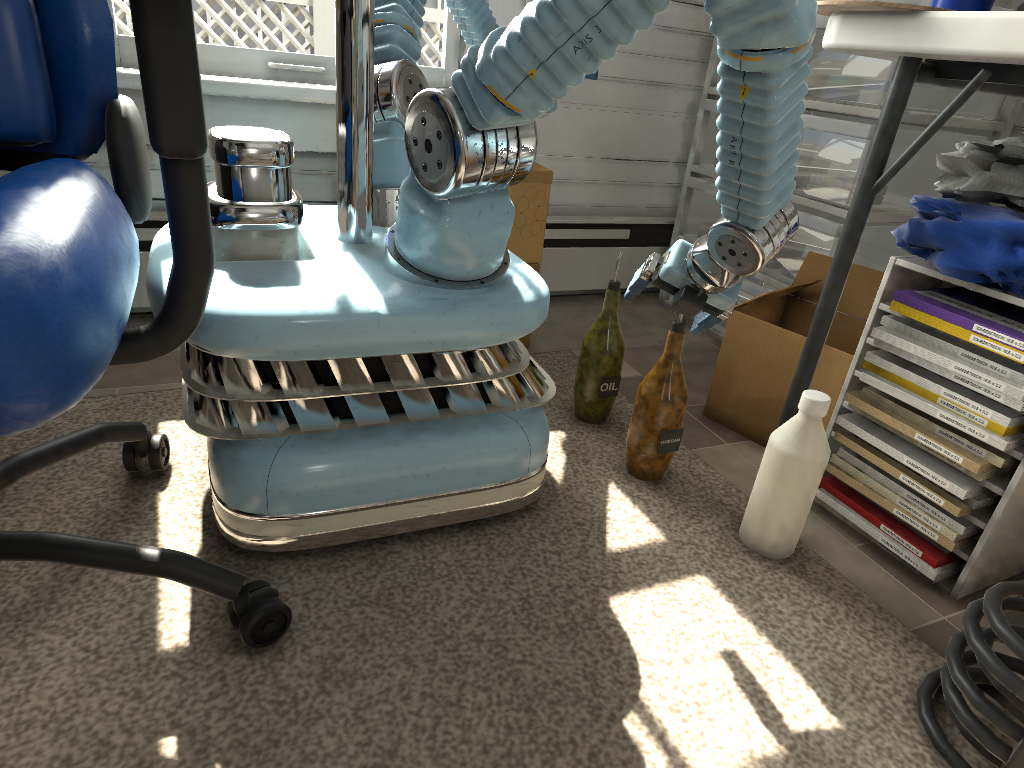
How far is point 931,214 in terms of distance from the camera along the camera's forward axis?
904 millimetres

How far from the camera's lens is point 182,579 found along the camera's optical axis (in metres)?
0.692

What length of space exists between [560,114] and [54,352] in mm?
1563

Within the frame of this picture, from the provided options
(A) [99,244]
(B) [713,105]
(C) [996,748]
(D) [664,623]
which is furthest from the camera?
(B) [713,105]

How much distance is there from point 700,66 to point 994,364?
130.0 centimetres

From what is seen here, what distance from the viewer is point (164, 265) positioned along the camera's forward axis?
30.64 inches

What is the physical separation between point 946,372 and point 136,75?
1.523 m

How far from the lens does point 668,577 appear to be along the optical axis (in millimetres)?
928

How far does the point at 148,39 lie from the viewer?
48.0cm

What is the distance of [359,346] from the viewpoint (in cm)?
74.1

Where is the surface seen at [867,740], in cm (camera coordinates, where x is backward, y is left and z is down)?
(-72.7, -39.4, 39.5)

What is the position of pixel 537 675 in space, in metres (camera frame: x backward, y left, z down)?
(-0.758, -0.029, 0.337)

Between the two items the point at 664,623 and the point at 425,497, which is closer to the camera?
the point at 664,623

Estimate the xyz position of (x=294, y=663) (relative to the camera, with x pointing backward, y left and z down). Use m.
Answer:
(-0.739, 0.245, 0.315)

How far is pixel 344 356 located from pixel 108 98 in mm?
366

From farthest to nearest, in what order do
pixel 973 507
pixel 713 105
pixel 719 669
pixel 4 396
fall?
pixel 713 105 > pixel 973 507 > pixel 719 669 > pixel 4 396

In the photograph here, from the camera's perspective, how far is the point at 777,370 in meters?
1.239

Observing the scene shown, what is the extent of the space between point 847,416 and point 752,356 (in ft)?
0.813

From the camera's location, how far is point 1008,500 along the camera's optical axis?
0.873 metres

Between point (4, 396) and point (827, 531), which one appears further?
point (827, 531)

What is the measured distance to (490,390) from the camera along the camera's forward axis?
950mm

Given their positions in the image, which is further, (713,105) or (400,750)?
(713,105)

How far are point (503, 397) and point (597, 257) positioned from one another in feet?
3.440
